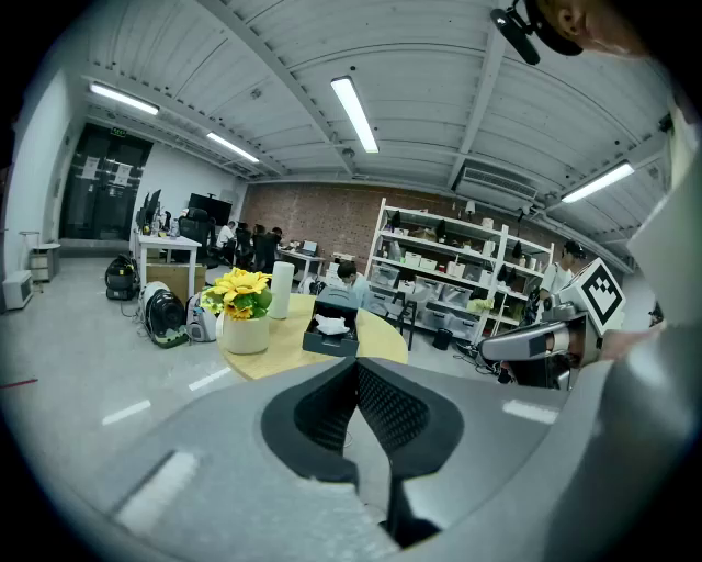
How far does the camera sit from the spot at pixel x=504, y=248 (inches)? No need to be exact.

Its depth is about 78in.

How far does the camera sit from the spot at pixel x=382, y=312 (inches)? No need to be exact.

Its depth is about 101in.

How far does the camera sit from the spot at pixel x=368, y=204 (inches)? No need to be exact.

Its depth is about 128in.

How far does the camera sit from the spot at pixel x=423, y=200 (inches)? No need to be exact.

Its depth is about 115in.

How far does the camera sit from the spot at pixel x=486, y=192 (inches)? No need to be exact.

Its depth is about 83in.

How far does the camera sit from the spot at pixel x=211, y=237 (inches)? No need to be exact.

Its depth is about 124in.

